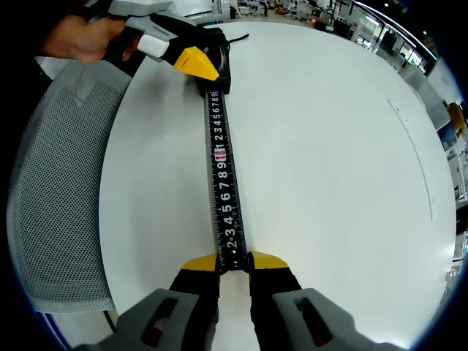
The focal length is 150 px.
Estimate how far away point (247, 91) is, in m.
0.182
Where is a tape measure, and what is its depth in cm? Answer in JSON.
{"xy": [227, 213], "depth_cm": 12.2}
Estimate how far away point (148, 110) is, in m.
0.184
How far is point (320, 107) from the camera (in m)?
0.173
